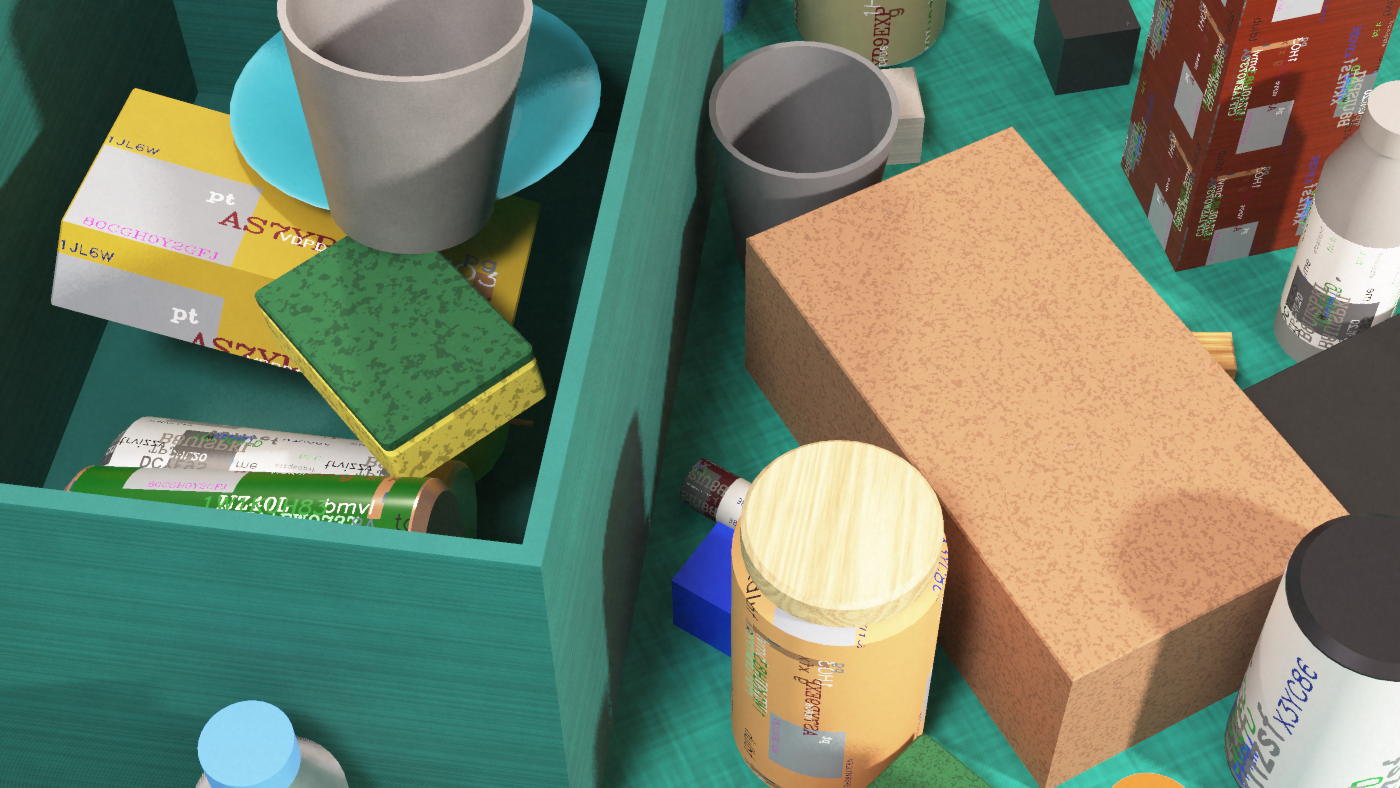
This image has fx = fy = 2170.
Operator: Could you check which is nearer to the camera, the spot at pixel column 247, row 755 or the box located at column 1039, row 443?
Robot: the spot at pixel column 247, row 755
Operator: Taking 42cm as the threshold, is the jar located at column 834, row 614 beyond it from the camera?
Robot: yes
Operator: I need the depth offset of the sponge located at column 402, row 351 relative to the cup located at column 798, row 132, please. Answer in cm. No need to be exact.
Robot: around -20cm
